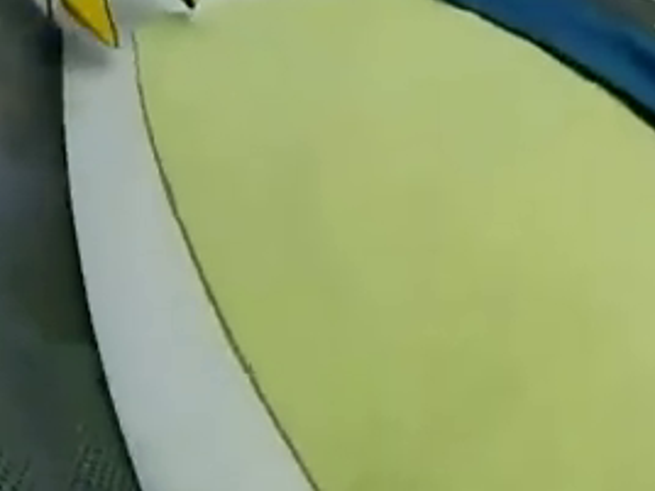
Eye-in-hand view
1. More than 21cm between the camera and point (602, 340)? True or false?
False.
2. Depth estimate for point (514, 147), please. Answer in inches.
8.4
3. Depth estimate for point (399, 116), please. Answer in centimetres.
22.6
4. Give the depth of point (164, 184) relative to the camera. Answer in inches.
8.0
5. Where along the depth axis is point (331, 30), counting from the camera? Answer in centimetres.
28.2
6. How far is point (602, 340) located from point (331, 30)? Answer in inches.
8.7
